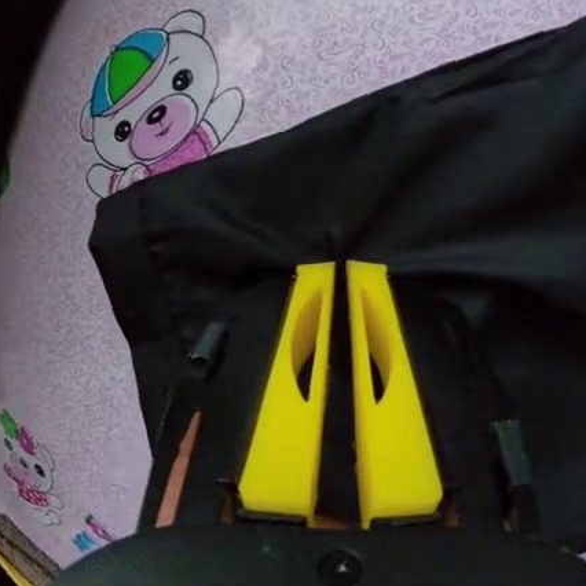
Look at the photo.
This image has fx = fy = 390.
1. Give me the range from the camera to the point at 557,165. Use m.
Close to 0.121 metres.
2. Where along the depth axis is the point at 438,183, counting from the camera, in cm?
Maybe 14.1 centimetres.
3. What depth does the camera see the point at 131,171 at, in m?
Roughly 0.184 metres.
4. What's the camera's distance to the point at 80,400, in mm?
226 millimetres, roughly.
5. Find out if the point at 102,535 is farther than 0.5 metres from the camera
No
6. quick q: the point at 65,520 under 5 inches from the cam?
No
